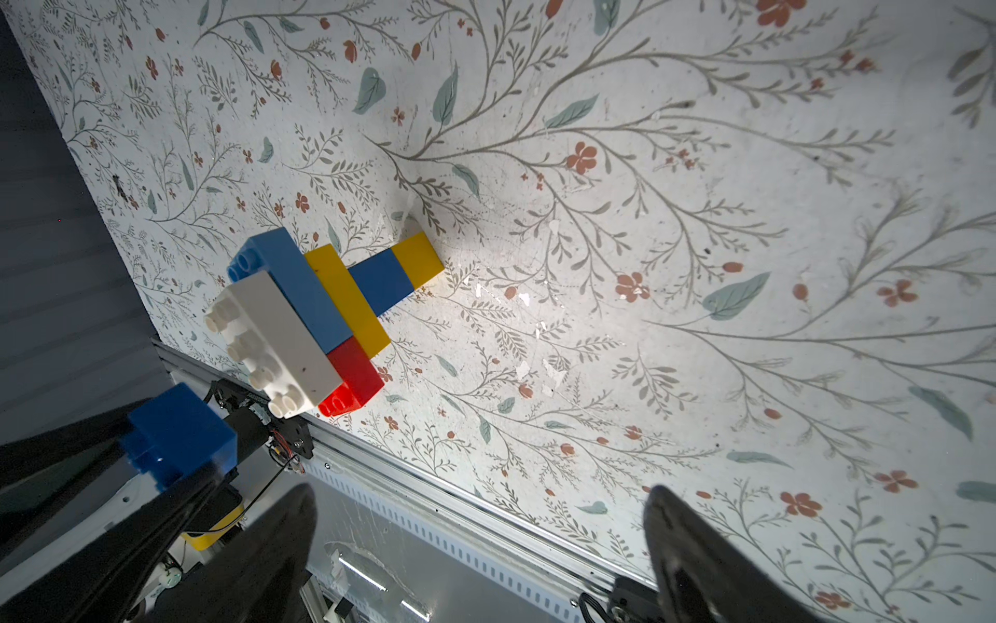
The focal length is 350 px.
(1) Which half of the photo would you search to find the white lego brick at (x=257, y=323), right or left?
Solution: Left.
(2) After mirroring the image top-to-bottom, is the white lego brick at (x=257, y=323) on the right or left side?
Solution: Left.
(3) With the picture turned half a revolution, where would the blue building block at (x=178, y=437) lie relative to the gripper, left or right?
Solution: Right.
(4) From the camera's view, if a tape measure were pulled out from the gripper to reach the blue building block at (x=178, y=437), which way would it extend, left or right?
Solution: Left.
